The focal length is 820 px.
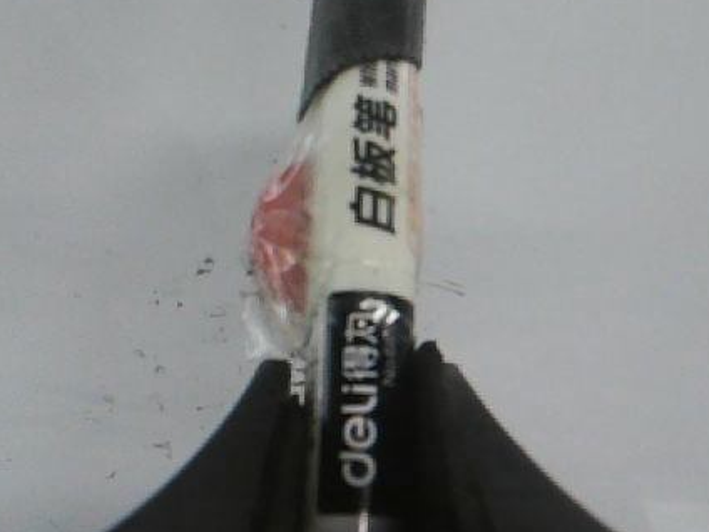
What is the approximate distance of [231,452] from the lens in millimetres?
94

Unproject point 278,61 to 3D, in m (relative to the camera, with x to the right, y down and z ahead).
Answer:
(-0.022, -0.060, 0.239)

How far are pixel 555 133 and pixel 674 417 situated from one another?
0.10m

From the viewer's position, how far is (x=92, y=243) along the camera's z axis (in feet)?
0.86

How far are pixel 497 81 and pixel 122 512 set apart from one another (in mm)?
195

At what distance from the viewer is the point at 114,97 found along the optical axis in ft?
0.80

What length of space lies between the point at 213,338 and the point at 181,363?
0.01 metres

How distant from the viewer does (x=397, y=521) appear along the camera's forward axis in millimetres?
108

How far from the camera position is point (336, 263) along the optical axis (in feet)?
0.39

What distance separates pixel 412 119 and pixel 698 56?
142 mm

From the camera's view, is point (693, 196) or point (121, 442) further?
point (121, 442)

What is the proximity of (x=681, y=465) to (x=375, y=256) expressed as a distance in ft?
0.67

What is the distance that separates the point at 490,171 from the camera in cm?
24.8

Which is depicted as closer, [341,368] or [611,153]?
[341,368]

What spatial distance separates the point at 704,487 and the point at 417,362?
20.4 centimetres

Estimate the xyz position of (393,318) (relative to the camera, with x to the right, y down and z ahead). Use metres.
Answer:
(0.006, 0.008, 0.117)

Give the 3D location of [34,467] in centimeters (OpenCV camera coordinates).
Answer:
(-11.1, 7.0, 29.0)

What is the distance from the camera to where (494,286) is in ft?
0.85

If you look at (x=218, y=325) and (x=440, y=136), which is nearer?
(x=440, y=136)

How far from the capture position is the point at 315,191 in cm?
12.7

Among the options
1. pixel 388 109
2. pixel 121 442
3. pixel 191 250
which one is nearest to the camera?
pixel 388 109

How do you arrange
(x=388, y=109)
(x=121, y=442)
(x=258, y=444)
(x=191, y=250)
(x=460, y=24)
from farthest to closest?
(x=121, y=442)
(x=191, y=250)
(x=460, y=24)
(x=388, y=109)
(x=258, y=444)

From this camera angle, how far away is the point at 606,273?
0.846ft
